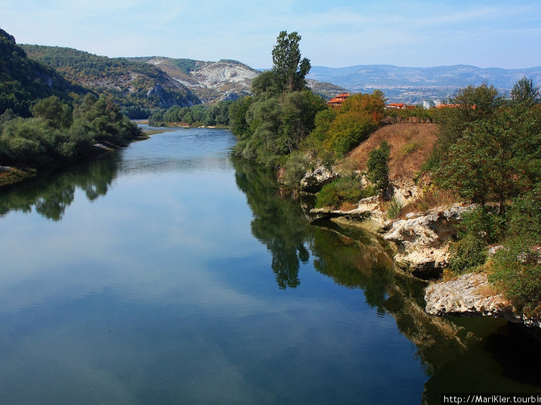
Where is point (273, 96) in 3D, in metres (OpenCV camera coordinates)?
(0.36, -12.68, 56.86)

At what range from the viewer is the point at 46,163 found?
50131mm

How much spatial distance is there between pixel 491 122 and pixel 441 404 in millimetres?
11519

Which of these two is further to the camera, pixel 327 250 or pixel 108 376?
pixel 327 250

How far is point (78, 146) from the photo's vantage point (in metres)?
60.2

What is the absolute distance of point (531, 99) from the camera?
26.0m

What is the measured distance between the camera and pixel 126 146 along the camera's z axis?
75708 mm

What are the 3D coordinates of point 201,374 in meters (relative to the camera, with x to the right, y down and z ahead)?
(-1.96, 4.91, 13.49)

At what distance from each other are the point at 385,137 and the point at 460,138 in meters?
12.6

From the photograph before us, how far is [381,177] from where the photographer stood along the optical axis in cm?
2737

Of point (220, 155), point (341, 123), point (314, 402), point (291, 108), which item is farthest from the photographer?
point (220, 155)

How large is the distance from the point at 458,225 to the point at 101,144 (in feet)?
200

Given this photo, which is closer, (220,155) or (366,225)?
(366,225)

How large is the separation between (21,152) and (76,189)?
10.4 meters

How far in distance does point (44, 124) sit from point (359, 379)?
53.8m

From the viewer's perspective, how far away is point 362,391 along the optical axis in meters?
12.8

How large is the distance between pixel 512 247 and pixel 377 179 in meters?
15.0

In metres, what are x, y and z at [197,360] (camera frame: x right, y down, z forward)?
(-2.19, 4.74, 14.14)

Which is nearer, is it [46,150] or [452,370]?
[452,370]

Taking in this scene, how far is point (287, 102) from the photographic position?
1806 inches

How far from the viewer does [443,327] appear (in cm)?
1624

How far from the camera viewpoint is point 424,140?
91.0 feet

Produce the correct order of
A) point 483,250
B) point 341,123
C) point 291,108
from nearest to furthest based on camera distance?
point 483,250
point 341,123
point 291,108
